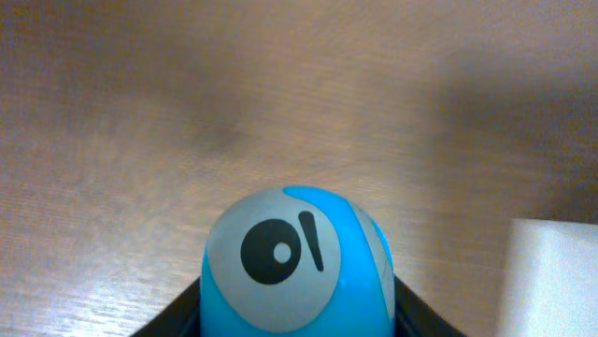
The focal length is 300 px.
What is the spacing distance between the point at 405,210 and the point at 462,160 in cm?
4.3

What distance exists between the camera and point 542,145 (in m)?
0.17

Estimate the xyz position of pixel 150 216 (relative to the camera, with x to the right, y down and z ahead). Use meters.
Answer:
(-0.086, 0.027, 0.173)

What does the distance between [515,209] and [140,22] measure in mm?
238

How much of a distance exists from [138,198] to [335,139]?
11.7 centimetres

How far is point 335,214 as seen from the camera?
77 mm

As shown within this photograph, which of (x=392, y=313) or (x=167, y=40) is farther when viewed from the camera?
(x=167, y=40)

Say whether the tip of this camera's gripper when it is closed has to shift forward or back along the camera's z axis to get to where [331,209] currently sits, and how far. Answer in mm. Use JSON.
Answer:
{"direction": "back", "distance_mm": 17}

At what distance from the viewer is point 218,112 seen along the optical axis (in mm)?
170

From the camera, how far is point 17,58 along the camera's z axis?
0.544ft

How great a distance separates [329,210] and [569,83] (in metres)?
0.18

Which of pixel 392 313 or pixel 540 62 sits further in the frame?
pixel 540 62

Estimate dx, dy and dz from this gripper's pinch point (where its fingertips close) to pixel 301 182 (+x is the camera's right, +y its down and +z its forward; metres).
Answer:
(0.002, -0.027, 0.078)

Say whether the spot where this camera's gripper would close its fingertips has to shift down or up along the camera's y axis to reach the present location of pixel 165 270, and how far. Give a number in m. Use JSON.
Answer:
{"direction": "down", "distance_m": 0.025}

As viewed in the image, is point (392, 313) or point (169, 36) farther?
point (169, 36)

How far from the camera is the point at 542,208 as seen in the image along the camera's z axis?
176 mm

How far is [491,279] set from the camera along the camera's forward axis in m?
0.18

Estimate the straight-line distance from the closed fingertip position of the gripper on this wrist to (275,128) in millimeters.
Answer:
95

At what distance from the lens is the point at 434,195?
0.17 m

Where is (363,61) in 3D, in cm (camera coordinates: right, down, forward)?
(3.5, -6.0, 16.9)

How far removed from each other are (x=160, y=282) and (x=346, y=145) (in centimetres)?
13.4

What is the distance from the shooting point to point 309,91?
6.68 inches

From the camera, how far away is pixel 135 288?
176 mm

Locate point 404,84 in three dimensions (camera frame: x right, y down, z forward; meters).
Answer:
(0.058, -0.048, 0.170)
